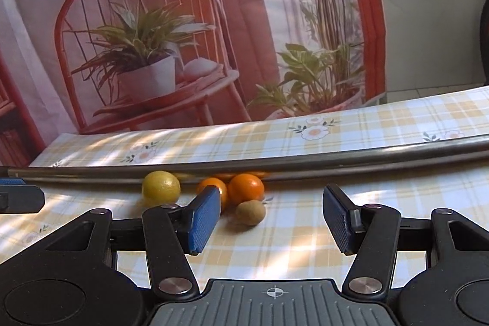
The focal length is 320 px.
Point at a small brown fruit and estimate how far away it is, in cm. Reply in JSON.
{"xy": [249, 212], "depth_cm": 31.5}
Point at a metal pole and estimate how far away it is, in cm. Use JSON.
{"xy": [329, 159], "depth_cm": 34.7}
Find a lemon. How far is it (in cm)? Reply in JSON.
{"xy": [161, 187], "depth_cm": 35.2}
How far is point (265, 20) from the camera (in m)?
0.806
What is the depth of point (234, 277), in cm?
26.9
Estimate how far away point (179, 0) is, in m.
0.691
